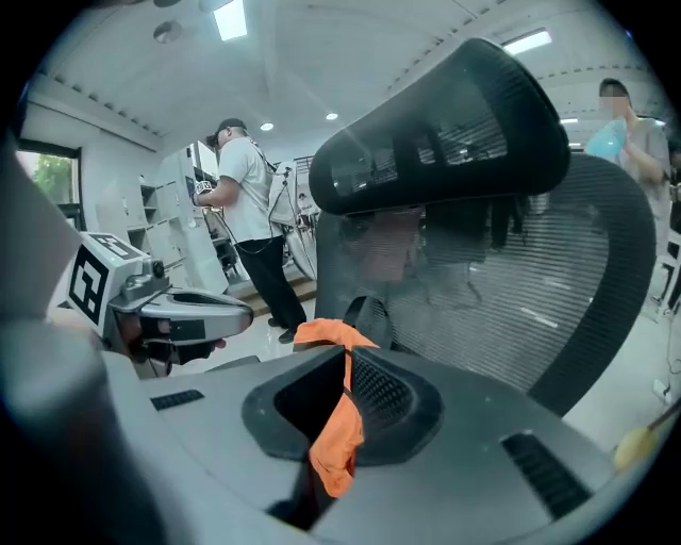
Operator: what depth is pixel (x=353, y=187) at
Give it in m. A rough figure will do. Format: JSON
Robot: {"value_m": 0.25}
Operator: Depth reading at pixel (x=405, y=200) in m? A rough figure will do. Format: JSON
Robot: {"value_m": 0.20}
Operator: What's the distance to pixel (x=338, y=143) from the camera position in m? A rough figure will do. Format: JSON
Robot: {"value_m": 0.23}
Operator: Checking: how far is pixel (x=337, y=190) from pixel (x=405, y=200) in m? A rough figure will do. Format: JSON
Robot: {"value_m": 0.12}
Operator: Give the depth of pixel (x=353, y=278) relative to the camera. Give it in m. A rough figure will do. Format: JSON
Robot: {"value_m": 0.31}
